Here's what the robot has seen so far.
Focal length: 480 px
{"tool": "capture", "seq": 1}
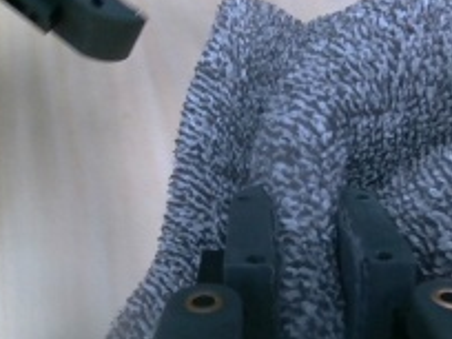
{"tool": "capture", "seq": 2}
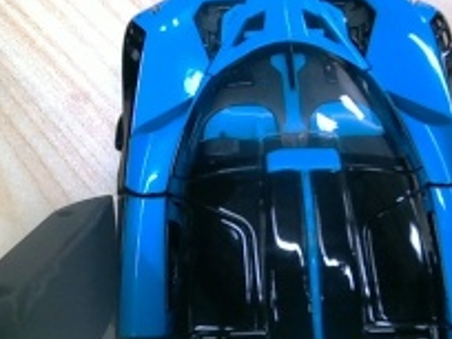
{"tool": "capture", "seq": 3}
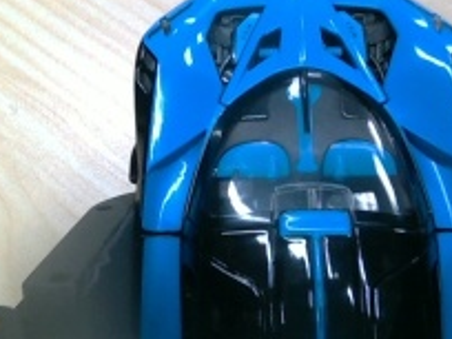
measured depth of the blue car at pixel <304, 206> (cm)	7.5
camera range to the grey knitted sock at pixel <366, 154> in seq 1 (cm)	8.9
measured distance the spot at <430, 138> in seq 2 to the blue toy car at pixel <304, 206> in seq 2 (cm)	3.3
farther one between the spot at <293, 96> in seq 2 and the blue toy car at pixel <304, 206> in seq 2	spot at <293, 96> in seq 2
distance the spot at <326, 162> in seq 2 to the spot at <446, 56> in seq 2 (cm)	4.0
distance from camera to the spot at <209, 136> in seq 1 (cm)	9.8
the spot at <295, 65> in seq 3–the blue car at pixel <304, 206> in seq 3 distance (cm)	2.5
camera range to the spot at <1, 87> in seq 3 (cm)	15.6
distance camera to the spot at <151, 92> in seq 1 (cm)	24.9
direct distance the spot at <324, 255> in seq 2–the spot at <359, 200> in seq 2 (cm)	1.1
